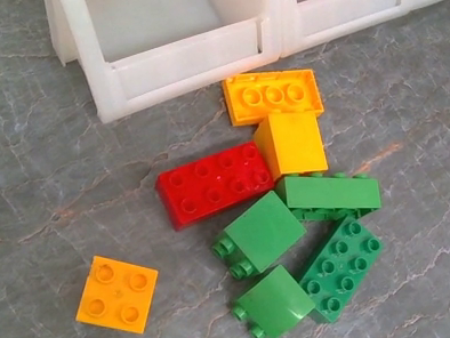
Q1. If I'm facing the camera, should I look to my left or right of the orange block located at (119, 287) to find the green brick located at (266, 230)?
A1. left

Q2. With y measured upward from the image's bottom edge, is the y of the orange-yellow lego located at (254, 95) less than the y of the orange block located at (119, 287)?
A2. no

Q3. A curtain drawn sideways across the camera's view hides the orange block located at (119, 287) sooner than the green brick located at (266, 230). Was it drawn from the left or right?
A3. left

Q4. In a Cartesian frame with y pointing up over the image, would subtracting the y of the orange-yellow lego located at (254, 95) from the y of the orange block located at (119, 287) give a negative or positive number?
A4. negative

